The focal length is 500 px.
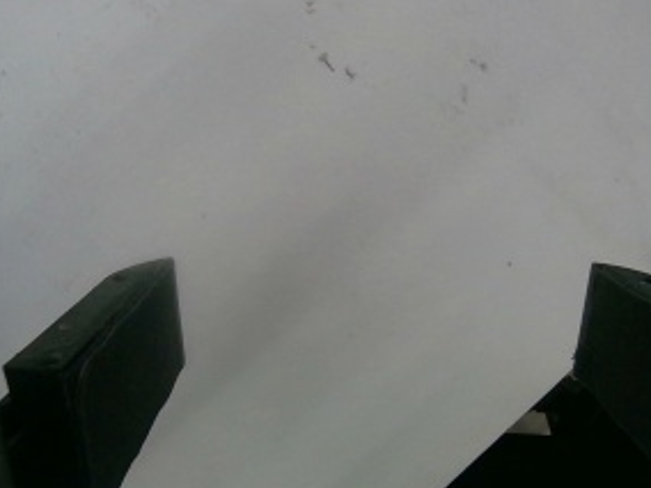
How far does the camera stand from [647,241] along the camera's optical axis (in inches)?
8.11

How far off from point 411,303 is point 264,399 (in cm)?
7.0

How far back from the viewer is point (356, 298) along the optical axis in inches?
7.72

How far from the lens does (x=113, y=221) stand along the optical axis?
7.28 inches

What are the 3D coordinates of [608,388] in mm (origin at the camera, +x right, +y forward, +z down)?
(49, 85, 25)

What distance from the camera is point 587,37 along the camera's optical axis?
19.6 centimetres

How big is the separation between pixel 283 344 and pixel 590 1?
18.1cm

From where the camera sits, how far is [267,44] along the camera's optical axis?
7.28 inches

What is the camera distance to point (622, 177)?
7.97 inches

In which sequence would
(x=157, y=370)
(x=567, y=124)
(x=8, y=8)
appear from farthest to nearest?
1. (x=567, y=124)
2. (x=8, y=8)
3. (x=157, y=370)

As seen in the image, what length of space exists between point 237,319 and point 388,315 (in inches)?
2.35

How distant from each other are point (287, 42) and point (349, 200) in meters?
0.06

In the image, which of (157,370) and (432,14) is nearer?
(157,370)

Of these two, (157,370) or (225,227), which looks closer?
(157,370)

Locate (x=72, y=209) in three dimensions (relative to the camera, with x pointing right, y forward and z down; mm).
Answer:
(-94, 183, -13)

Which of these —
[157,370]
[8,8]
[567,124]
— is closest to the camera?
[157,370]

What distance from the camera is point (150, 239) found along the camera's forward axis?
187 millimetres

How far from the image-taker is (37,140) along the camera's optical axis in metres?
0.18

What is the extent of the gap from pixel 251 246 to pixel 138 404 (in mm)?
113

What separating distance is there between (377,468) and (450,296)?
0.08m

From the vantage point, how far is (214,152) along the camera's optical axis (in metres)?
0.19

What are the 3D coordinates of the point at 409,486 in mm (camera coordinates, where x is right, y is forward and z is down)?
(35, 205, 102)

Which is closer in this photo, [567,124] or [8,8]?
[8,8]
